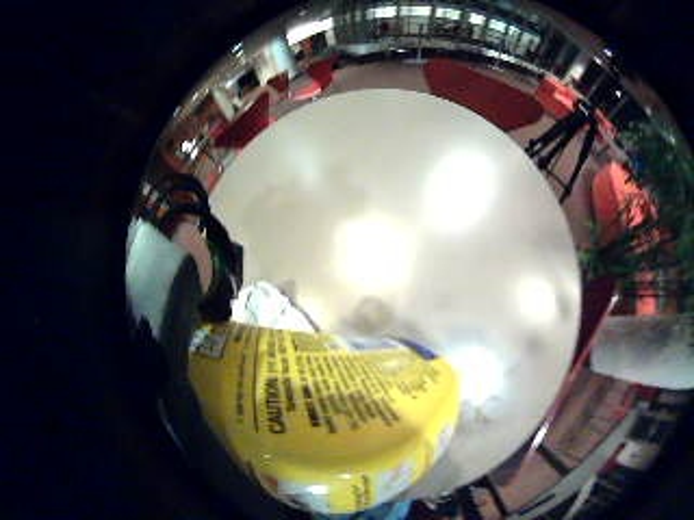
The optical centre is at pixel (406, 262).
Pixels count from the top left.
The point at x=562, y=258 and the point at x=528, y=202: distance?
about 9.1 cm
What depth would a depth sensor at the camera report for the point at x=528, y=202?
about 18.9 cm
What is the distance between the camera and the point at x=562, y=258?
about 17.9 cm
